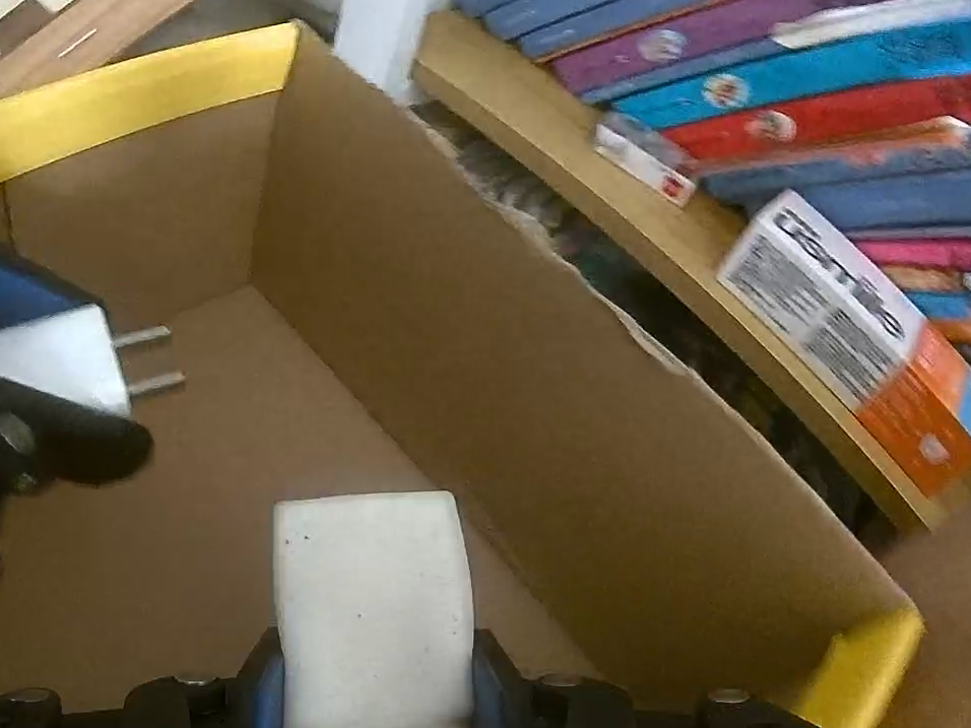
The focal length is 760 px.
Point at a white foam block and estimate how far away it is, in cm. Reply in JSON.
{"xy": [374, 586], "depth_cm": 13.6}
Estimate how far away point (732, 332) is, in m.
0.307
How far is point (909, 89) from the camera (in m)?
0.238
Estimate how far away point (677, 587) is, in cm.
18.7
